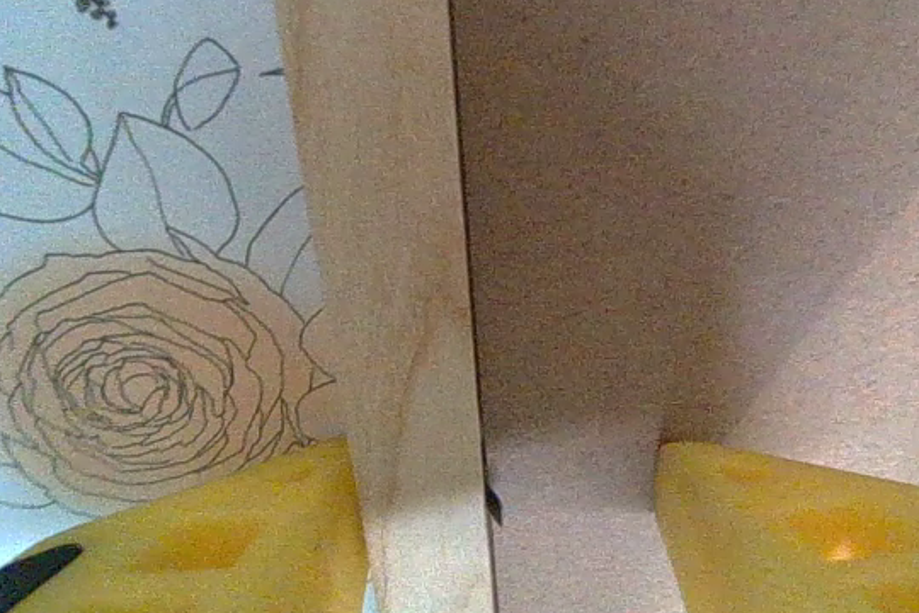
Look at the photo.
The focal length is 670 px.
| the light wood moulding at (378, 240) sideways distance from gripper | Left by 0.7 in. |
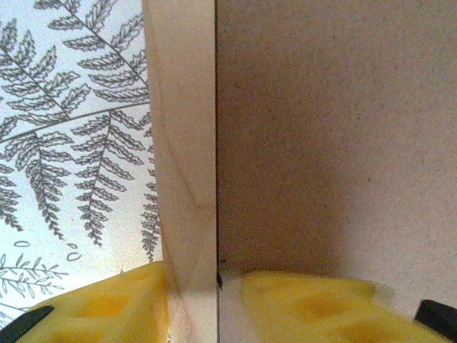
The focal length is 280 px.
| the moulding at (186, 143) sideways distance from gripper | Left by 0.5 in. |
